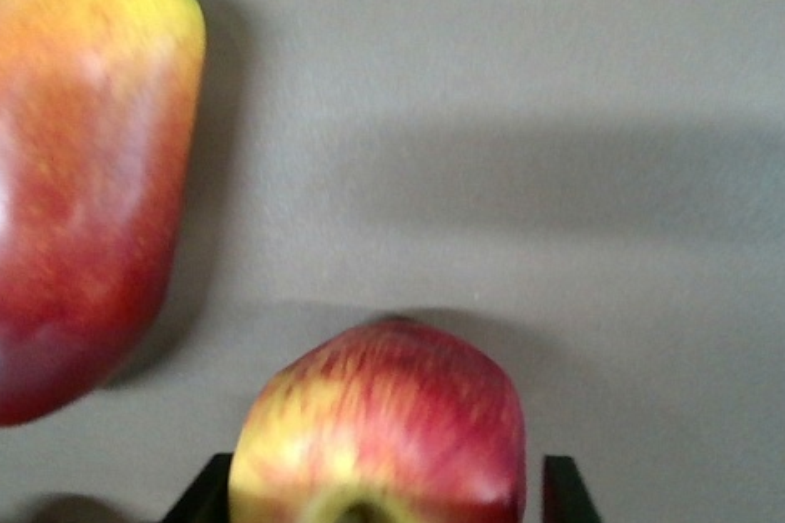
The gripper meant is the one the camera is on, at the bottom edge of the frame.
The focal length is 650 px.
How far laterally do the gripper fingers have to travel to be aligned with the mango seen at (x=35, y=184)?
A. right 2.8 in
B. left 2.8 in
B.
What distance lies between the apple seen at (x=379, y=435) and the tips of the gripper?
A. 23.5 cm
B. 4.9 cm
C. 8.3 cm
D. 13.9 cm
B.
